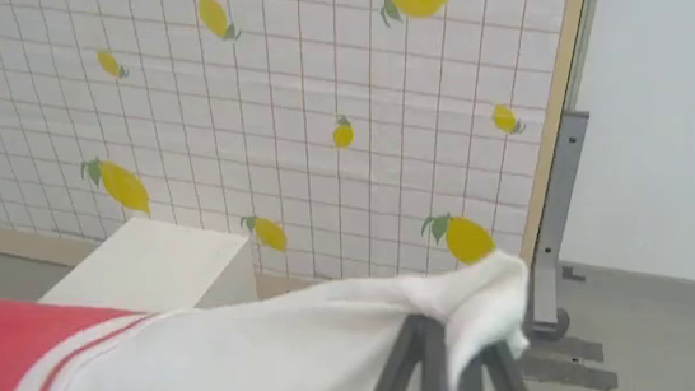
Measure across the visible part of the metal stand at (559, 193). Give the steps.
Real size: about 34.3 cm
Endpoints: (546, 338), (567, 111)
Size in pixels = sqrt((567 - 546)^2 + (338 - 111)^2) = 228 px
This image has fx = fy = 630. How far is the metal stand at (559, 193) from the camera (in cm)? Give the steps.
Distance from the camera = focal length * real size / size in pixels = 630 * 34.3 / 228 = 94.8 cm
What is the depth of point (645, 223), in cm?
101.6
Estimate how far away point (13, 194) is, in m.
1.031
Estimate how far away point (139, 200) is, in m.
0.981
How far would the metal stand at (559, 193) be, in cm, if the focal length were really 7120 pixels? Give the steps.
Distance from the camera = focal length * real size / size in pixels = 7120 * 34.3 / 228 = 1071.1 cm
